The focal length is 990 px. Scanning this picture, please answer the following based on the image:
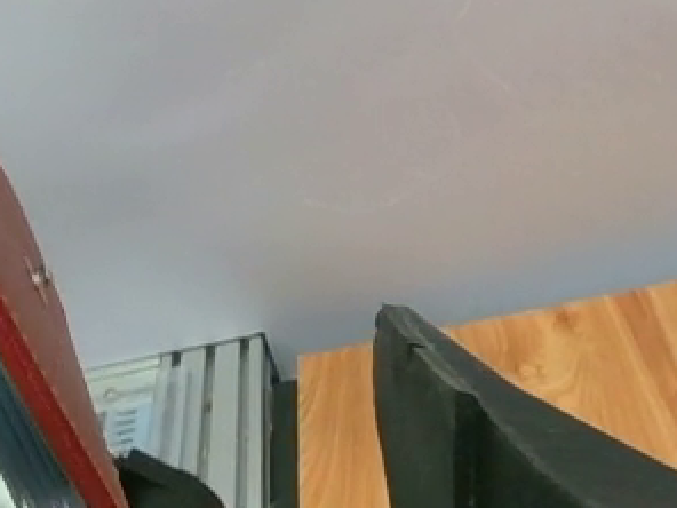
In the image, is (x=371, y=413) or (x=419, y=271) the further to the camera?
(x=419, y=271)

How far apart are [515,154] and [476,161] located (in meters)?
0.028

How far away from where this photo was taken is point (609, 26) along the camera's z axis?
694 millimetres

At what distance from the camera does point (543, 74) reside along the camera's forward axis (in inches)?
27.95

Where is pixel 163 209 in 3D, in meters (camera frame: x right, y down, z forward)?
(-0.136, -0.035, 0.752)

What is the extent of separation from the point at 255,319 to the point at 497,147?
0.778 ft

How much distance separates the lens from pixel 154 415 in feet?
2.518

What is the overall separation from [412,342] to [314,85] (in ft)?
1.939

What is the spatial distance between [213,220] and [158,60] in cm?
13.7

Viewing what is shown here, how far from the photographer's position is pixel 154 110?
707 millimetres

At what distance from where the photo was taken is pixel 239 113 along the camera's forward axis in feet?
2.337

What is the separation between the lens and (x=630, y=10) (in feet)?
2.262

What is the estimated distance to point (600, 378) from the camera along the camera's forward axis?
70.4 cm

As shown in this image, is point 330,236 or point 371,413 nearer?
point 371,413

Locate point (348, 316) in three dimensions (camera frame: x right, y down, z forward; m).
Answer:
(0.006, 0.050, 0.813)

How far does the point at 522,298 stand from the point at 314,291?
0.164 metres

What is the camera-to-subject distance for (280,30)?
2.235 ft

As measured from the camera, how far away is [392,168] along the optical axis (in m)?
0.743

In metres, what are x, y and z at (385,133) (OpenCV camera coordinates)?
(0.032, -0.088, 0.728)

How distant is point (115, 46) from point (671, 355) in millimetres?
437
